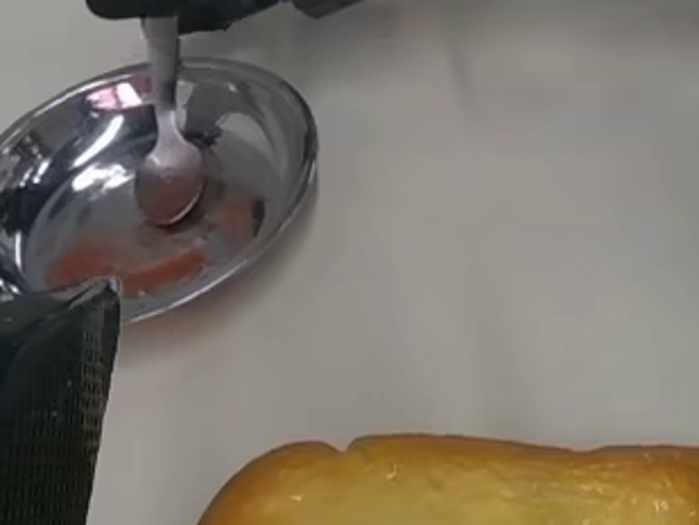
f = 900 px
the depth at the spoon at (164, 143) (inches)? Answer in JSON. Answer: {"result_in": 13.9}
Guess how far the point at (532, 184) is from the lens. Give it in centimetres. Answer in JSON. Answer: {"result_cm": 31.4}
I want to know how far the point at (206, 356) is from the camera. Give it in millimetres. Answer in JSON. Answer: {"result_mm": 291}
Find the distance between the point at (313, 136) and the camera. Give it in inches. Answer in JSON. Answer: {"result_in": 12.6}
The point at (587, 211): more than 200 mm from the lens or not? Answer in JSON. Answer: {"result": true}
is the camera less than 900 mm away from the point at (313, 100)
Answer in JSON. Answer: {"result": true}
